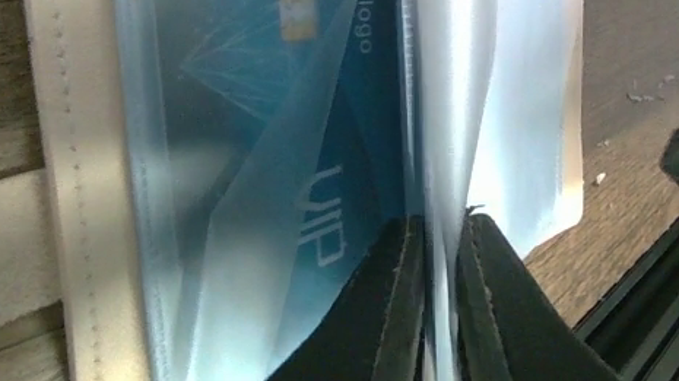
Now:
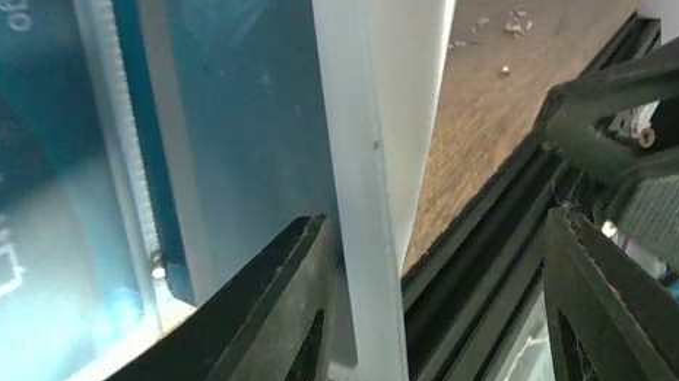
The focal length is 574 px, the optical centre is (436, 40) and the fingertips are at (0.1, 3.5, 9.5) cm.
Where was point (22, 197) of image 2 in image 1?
[352, 188]
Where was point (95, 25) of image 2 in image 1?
[403, 53]
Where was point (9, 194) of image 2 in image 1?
[345, 183]
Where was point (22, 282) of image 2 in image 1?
[343, 254]
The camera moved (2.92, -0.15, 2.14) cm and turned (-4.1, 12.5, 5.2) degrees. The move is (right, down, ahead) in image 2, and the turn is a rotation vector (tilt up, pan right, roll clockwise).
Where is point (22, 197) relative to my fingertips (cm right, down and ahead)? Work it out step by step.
Same point in image 1: (352, 188)
Lens distortion: small
With the camera's turn undone = (352, 188) rotated by (4.1, -12.5, -5.2) degrees = (233, 165)
Shift in x = 233 - 22 = 211 px
Pixels from centre = 233 - 436 = -203 px
Depth = (focal length · move right - pixels from centre · move ahead) / shift = (574 · 2.92 - (-203) · 2.14) / 211 = (1676.08 - (-434.42)) / 211 = 2110.5 / 211 = 10.0 cm
Right of the camera = (x - centre x) · depth / focal length = (22 - 436) · 10.0 / 574 = -7.2 cm
Down from the camera = (y - centre y) · depth / focal length = (197 - 40) · 10.0 / 574 = 2.7 cm
From the fingertips = (right, down, depth) - fingertips = (-7.2, 2.7, 10.0) - (0.1, 3.5, 9.5) = (-7.3, -0.8, 0.5) cm
If I closed now, would that point be between the fingertips? no
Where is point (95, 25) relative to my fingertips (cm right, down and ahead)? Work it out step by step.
Same point in image 1: (403, 53)
Lens distortion: small
With the camera's turn undone = (403, 53) rotated by (4.1, -12.5, -5.2) degrees = (273, 20)
Shift in x = 273 - 95 = 178 px
Pixels from centre = 273 - 436 = -163 px
Depth = (focal length · move right - pixels from centre · move ahead) / shift = (574 · 2.92 - (-163) · 2.14) / 178 = (1676.08 - (-348.82)) / 178 = 2024.9 / 178 = 11.4 cm
Right of the camera = (x - centre x) · depth / focal length = (95 - 436) · 11.4 / 574 = -6.8 cm
Down from the camera = (y - centre y) · depth / focal length = (25 - 40) · 11.4 / 574 = -0.3 cm
From the fingertips = (right, down, depth) - fingertips = (-6.8, -0.3, 11.4) - (0.1, 3.5, 9.5) = (-6.9, -3.8, 1.9) cm
If I closed now, would that point be between the fingertips? no
